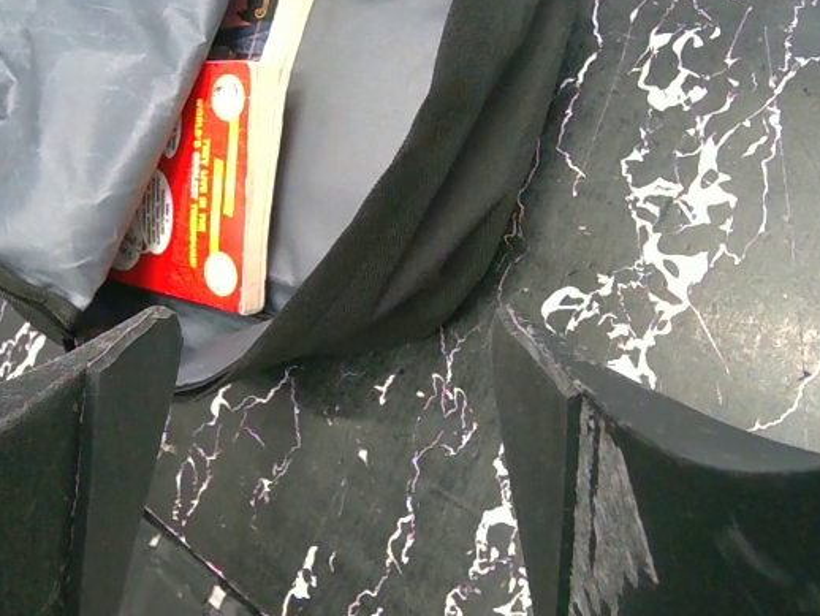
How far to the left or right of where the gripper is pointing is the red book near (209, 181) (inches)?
I'd say 2.8 in left.
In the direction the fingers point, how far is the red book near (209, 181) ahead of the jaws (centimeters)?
17.4 cm in the pointing direction.
